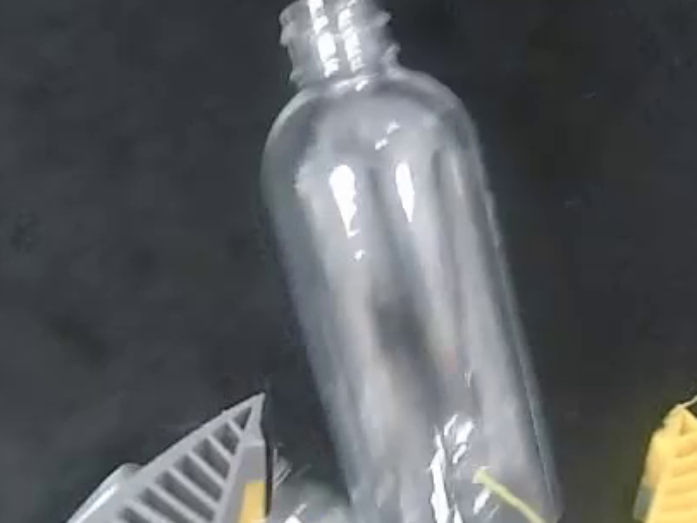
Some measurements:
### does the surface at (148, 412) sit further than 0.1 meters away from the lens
yes

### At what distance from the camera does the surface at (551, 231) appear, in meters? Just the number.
0.179

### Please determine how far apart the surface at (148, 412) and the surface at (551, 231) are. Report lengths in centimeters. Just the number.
10.4

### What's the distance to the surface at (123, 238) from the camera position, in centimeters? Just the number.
18.2

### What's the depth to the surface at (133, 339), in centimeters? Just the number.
18.5

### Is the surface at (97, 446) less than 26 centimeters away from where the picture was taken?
yes

